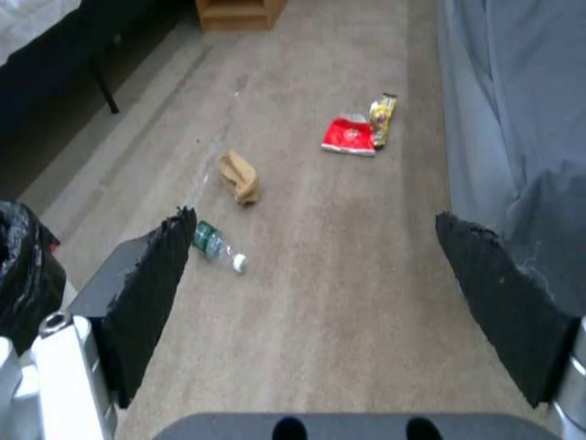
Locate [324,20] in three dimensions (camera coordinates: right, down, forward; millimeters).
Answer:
(161, -788, 1544)

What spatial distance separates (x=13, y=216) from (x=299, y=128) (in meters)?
0.775

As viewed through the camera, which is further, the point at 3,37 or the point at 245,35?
the point at 245,35

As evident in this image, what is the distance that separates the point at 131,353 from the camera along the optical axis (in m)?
0.074

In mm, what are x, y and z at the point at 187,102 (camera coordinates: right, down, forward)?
(-446, -373, 1239)

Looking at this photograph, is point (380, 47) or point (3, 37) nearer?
point (3, 37)

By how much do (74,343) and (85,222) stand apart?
1.036m

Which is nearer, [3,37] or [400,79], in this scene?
[3,37]

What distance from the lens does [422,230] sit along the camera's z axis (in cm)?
74.8

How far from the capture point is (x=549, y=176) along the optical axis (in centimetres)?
37.0

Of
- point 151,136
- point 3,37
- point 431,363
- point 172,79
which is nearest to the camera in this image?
point 431,363

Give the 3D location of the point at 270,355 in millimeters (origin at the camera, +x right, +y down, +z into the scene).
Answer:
(-48, 210, 620)

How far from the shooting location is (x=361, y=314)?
64.7 centimetres

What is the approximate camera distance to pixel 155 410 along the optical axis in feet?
1.920

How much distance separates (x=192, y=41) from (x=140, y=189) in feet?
2.956

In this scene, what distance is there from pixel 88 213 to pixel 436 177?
1.057 meters

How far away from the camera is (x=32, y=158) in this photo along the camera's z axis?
1135mm

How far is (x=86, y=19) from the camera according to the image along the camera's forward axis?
42.69 inches

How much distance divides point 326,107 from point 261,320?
0.676 meters

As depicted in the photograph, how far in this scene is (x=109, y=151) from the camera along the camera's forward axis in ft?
3.625

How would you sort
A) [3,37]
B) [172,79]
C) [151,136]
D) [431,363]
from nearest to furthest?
[431,363] < [3,37] < [151,136] < [172,79]

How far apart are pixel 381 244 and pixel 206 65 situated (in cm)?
110.4

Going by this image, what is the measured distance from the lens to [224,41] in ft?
5.057
